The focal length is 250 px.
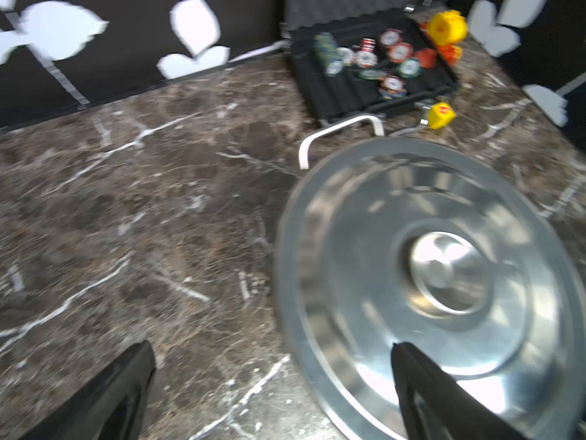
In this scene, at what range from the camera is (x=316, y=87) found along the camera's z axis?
0.46m

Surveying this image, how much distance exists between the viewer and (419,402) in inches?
3.48

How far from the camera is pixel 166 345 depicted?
31.4 cm

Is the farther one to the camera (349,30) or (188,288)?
(349,30)

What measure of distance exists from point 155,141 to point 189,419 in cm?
38.6

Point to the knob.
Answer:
[447, 272]

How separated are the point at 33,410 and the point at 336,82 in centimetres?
63.1

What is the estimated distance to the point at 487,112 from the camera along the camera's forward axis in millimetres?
519

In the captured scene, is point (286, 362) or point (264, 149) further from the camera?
point (264, 149)

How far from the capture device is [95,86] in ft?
1.36

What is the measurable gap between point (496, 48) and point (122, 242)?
0.90 m

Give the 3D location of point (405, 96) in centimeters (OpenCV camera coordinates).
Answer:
(20.9, -21.7, 47.7)

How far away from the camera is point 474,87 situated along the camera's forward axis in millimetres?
537

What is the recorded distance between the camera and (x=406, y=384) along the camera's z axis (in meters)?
0.09

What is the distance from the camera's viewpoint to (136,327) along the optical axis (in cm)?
31.5

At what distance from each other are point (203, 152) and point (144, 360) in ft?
1.22

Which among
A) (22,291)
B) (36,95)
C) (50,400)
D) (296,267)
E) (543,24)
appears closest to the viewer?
(296,267)

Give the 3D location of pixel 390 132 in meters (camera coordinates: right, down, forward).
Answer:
(0.178, -0.151, 0.467)
